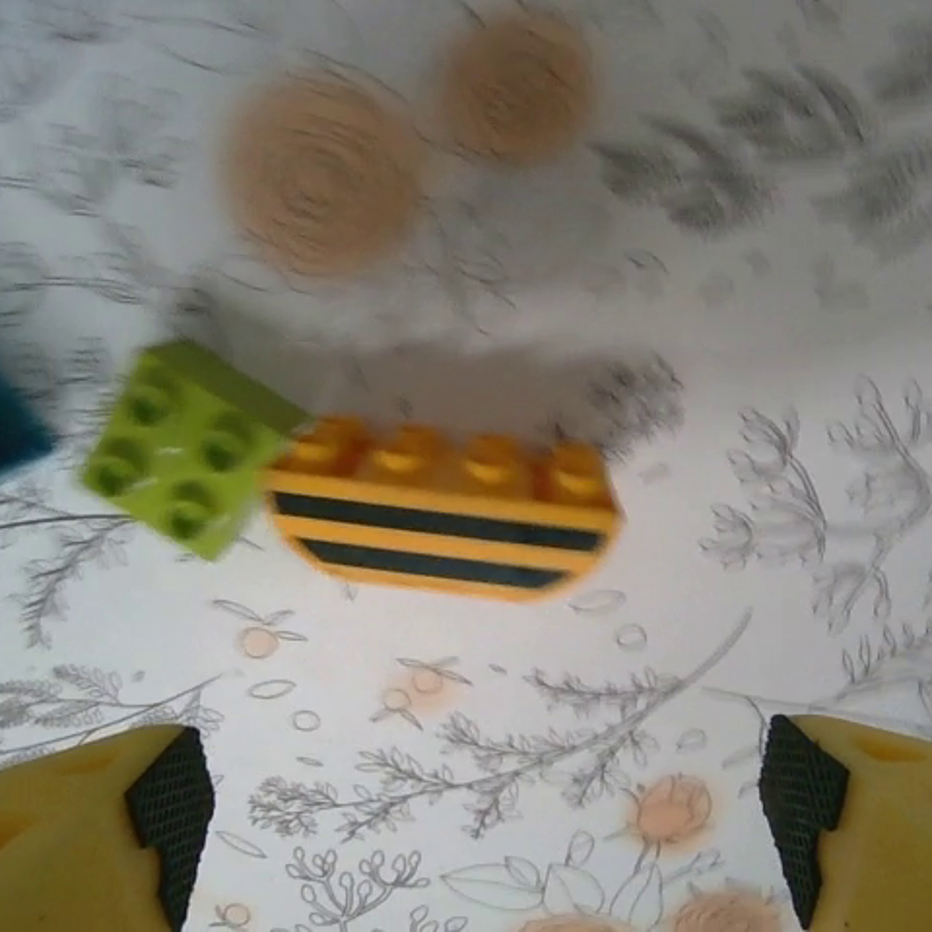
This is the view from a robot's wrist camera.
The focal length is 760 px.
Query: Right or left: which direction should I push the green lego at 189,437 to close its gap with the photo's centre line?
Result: right
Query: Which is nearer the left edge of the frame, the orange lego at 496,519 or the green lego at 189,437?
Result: the green lego
